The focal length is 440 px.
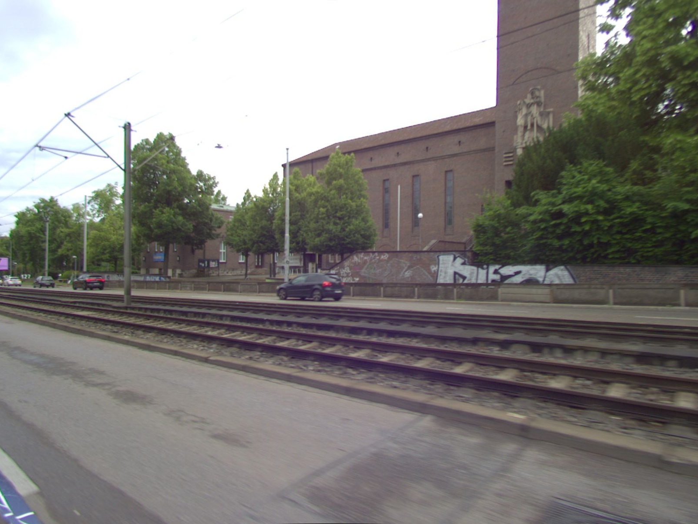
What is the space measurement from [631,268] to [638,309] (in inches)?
116

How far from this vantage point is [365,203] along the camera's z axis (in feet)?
131

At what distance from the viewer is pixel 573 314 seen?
50.4 feet

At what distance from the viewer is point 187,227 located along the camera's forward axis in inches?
1791

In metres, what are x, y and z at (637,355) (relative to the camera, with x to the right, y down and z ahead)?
(4.26, 1.34, 6.59)

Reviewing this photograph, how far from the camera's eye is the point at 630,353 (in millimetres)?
6710

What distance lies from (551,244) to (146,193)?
39.5 m

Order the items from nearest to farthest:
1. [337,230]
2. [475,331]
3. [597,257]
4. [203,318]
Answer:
[475,331] < [203,318] < [597,257] < [337,230]

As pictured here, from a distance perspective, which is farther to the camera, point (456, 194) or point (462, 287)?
point (456, 194)

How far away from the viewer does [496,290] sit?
769 inches

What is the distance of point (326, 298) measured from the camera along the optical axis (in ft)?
70.8

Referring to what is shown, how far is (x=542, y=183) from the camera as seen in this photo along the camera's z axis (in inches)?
824

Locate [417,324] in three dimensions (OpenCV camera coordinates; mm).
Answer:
(1627, 1459, 10497)

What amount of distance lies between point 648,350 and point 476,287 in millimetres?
13326

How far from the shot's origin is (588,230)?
18268mm

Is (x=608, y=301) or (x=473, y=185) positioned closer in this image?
(x=608, y=301)

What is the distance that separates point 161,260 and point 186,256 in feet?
17.7

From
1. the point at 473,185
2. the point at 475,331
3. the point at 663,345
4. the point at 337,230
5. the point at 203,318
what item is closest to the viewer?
the point at 663,345

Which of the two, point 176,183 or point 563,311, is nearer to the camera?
point 563,311

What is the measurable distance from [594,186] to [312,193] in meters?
24.6

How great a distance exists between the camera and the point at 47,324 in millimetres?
13288

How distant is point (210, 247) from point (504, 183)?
3524 centimetres

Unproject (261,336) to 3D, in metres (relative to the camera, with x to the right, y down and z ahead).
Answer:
(-2.03, 1.66, 10.04)
